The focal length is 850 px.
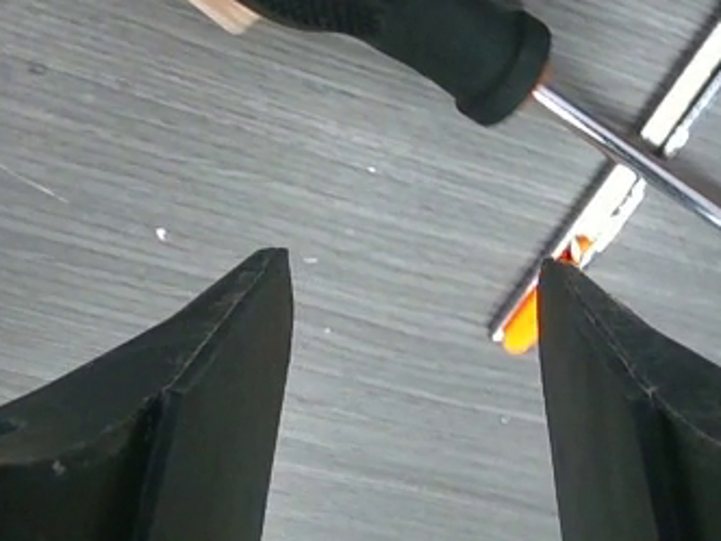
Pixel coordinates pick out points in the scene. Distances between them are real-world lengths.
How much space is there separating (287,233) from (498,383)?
0.240ft

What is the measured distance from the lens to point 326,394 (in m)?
0.239

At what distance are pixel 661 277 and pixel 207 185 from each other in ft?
0.380

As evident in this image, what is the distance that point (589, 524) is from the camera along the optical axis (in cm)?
10.4

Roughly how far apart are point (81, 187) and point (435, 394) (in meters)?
0.107

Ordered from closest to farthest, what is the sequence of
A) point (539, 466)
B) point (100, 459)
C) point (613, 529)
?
point (100, 459)
point (613, 529)
point (539, 466)

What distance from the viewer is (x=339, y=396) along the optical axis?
0.239 metres

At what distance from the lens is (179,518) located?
86mm

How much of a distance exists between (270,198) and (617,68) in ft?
0.282

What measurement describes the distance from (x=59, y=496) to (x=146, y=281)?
0.538 feet

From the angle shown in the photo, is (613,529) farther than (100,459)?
Yes

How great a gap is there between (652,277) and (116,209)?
13.4 centimetres

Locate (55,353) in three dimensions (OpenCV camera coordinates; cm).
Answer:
(-7.9, 2.1, 23.2)

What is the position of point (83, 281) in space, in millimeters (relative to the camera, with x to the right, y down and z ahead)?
(-68, 2, 219)

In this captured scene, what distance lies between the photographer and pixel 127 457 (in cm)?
7.1

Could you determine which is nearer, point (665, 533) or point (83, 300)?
point (665, 533)

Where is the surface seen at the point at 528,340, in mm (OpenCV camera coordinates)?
(43, 17, 217)

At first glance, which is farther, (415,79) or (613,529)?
(415,79)

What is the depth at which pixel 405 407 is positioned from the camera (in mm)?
241

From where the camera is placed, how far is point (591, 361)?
10.0 centimetres

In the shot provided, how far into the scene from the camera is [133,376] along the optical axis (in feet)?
0.307

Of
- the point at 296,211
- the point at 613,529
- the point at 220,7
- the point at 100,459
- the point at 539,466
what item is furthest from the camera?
the point at 539,466

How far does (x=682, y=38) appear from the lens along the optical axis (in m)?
0.180
